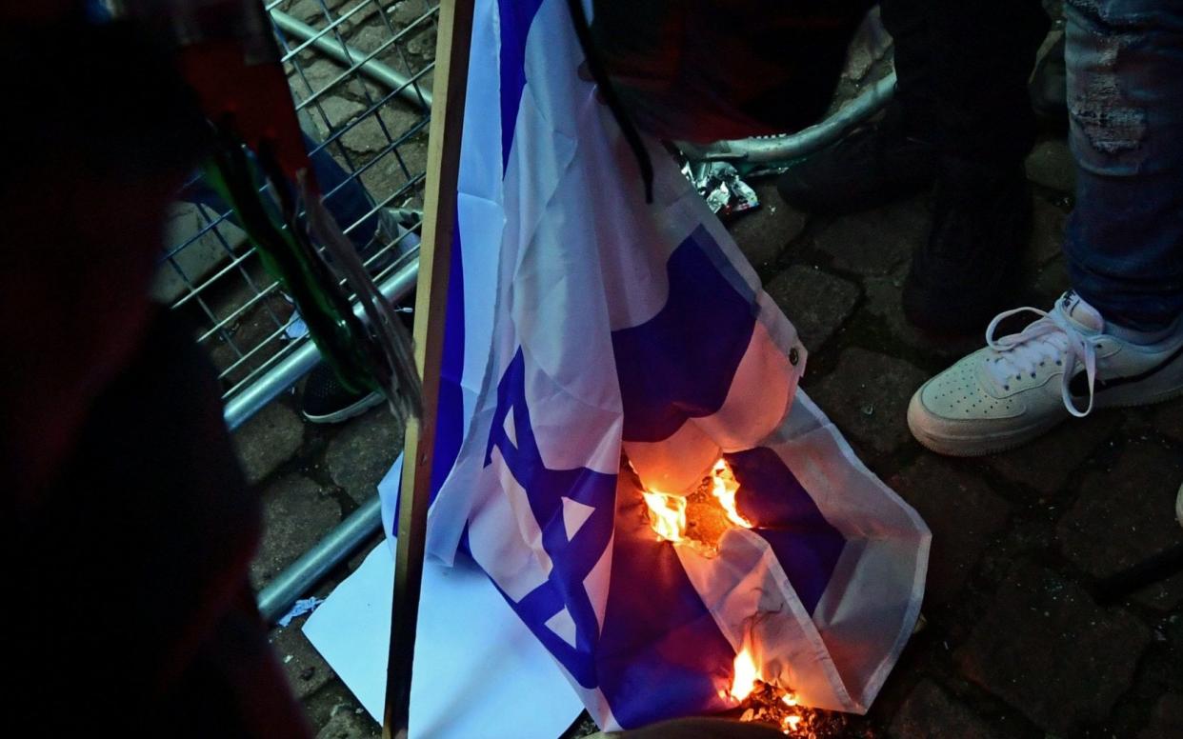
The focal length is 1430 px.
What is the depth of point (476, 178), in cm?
125.5
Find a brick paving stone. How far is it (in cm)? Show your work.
Position in the image: (1052, 649)
Endpoints: (976, 626), (1132, 678)
Size in pixels = √((1132 - 976)² + (678 - 626)²) = 164 px
Actual size ≈ 15.3 cm
Distance = focal length × actual size / size in pixels = 1430 × 15.3 / 164 = 133.4 cm
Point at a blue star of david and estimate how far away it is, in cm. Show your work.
Position in the image: (553, 522)
Endpoints: (518, 349), (590, 687)
Size in pixels = √((590 - 518)² + (687 - 349)²) = 346 px
Actual size ≈ 30.4 cm
Distance = focal length × actual size / size in pixels = 1430 × 30.4 / 346 = 125.6 cm
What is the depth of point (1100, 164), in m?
1.325
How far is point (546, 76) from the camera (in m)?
1.133
